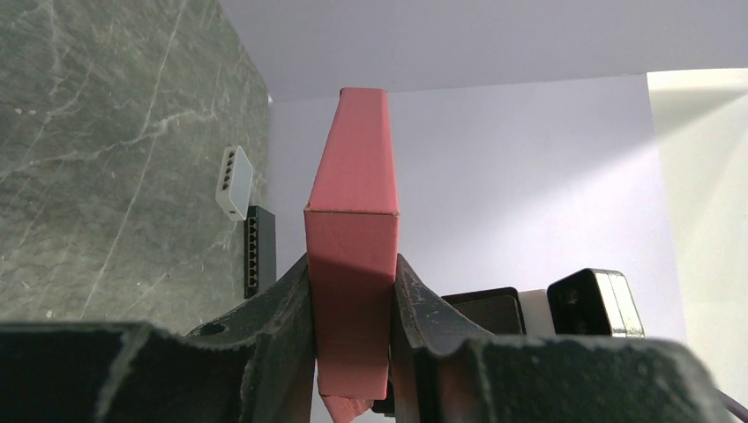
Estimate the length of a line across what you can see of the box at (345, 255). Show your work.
Physical size ≈ 2.5 cm
Edges: (308, 258), (397, 252)
Size in pixels = sqrt((397 - 308)^2 + (258 - 252)^2) = 89 px
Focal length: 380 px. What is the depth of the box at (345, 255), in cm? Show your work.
Distance = focal length * physical size / size in pixels = 380 * 2.5 / 89 = 10.7 cm
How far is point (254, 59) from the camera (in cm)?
76.3
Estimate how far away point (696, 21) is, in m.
0.717
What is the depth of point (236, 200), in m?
0.582
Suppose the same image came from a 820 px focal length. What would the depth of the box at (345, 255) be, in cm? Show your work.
Distance = focal length * physical size / size in pixels = 820 * 2.5 / 89 = 23.0 cm
